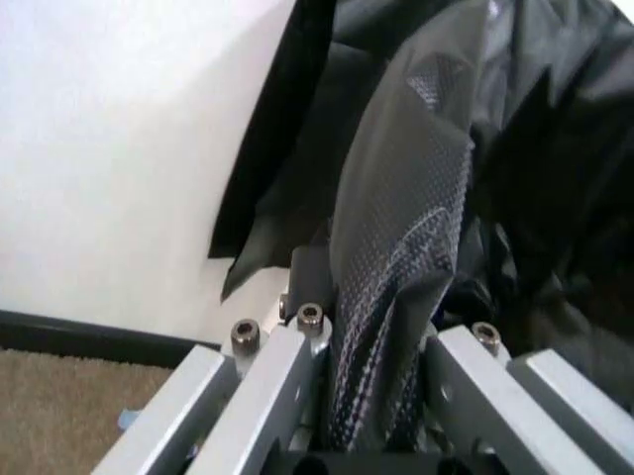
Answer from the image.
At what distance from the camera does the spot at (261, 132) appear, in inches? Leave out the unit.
12
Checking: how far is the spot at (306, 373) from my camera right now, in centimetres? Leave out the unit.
9
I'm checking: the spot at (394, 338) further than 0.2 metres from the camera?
No
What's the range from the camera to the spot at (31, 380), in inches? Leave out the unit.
16
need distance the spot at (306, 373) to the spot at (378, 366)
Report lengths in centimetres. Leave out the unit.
2
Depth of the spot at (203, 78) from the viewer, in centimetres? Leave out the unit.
28
